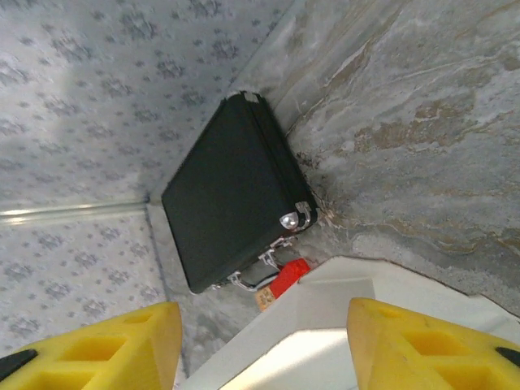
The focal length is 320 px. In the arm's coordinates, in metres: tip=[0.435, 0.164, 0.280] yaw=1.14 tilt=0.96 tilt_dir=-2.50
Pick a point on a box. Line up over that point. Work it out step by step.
Box: pixel (321, 310)
Going straight down, the gripper lands at: (400, 267)
Offset right in the picture ≈ -0.023 m
Offset up in the picture ≈ -0.018 m
Picture right, in the arm's axes = (cos(yaw), sin(yaw)) = (cos(1.14), sin(1.14)) = (0.418, 0.909)
Picture up, in the arm's axes = (-sin(yaw), cos(yaw)) = (-0.909, 0.418)
Move = offset right × picture right + offset up × picture up = -0.023 × (0.418, 0.909) + (-0.018) × (-0.909, 0.418) = (0.007, -0.028) m
Target = tip + move = (0.435, 0.164) + (0.007, -0.028) = (0.442, 0.136) m
Length of the move = √(0.007² + (-0.028)²) = 0.029 m
Lined up before moving (within 0.02 m)? 0.029 ≥ 0.02, so no
